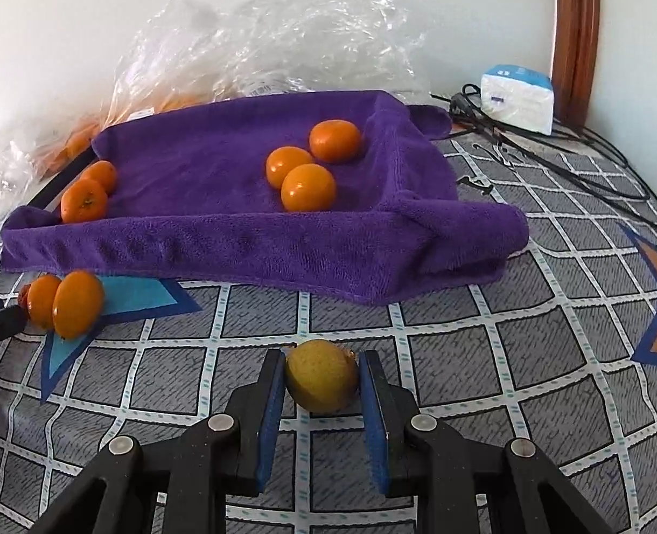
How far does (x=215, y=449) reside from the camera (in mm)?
64

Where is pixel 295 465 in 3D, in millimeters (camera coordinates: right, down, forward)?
(-12, 73, 105)

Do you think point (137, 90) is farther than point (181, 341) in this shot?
Yes

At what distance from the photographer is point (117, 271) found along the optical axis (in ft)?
0.591

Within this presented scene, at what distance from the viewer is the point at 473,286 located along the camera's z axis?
0.157 meters

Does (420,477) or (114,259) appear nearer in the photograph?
(420,477)

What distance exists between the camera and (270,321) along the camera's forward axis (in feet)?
0.504

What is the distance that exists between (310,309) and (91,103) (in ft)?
1.822

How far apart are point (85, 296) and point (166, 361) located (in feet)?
0.214

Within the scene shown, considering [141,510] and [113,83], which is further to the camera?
[113,83]

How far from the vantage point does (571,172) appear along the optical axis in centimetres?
24.3

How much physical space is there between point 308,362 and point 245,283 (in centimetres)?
7.9

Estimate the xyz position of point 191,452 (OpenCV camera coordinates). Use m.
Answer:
(-0.030, 0.041, 0.060)

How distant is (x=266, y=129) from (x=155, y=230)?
0.189 meters

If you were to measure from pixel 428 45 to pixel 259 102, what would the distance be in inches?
10.89

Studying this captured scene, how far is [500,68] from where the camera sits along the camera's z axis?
32.9 cm

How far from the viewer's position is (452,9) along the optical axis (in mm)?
347

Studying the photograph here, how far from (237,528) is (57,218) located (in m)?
0.296

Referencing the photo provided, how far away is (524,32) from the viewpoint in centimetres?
35.4

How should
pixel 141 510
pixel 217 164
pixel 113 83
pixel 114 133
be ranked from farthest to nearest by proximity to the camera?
pixel 113 83 → pixel 114 133 → pixel 217 164 → pixel 141 510

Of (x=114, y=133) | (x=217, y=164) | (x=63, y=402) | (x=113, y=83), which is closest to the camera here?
(x=63, y=402)

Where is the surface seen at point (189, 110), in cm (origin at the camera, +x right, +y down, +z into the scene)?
(-14.9, -17.0, 30.7)

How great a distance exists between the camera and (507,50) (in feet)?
1.248
